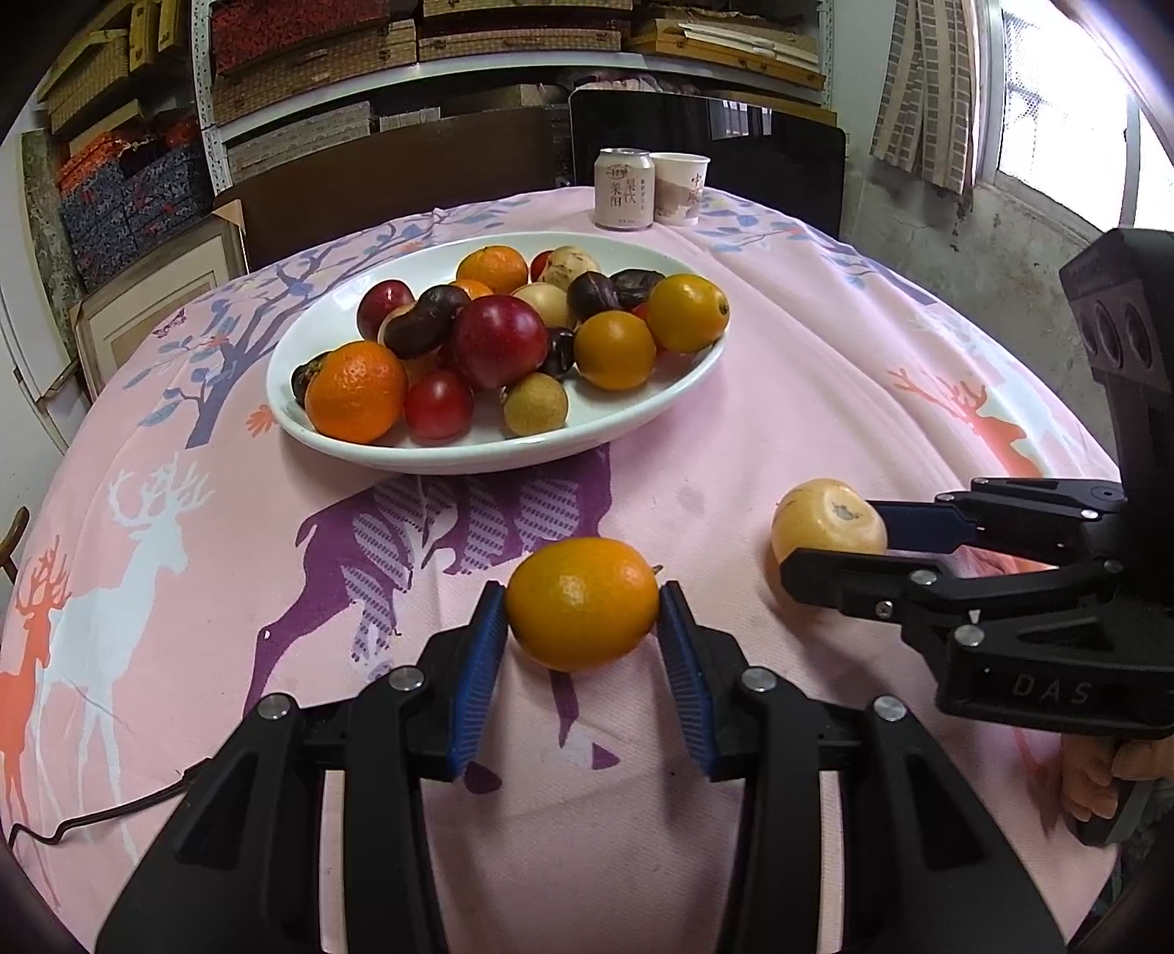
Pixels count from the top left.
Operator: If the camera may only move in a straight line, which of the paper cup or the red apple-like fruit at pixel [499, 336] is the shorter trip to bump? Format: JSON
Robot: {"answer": "the red apple-like fruit"}
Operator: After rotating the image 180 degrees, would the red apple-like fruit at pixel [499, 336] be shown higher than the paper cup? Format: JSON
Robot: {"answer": "yes"}
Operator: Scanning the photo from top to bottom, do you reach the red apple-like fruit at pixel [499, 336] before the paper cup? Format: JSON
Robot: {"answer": "no"}
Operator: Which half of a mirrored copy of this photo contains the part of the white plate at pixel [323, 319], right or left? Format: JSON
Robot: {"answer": "right"}
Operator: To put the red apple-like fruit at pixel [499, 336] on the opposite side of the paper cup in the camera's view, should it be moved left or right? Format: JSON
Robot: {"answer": "right"}
